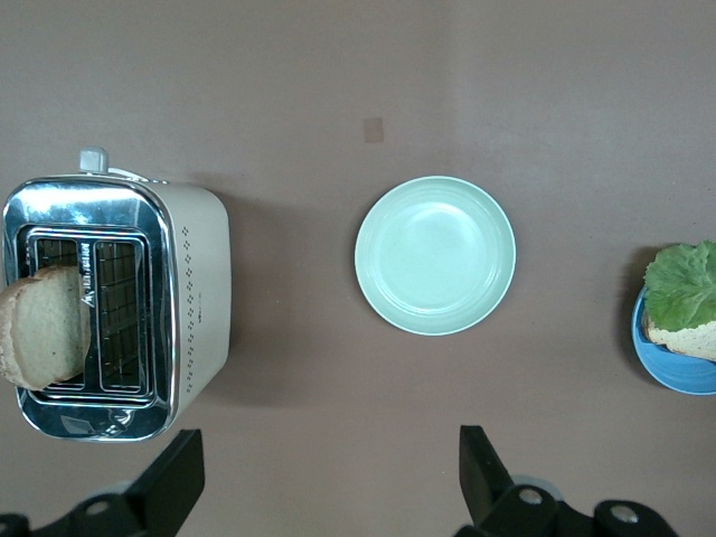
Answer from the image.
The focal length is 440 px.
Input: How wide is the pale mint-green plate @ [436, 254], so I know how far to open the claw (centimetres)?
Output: Edge to edge, the pale mint-green plate @ [436, 254] spans 19.9 centimetres.
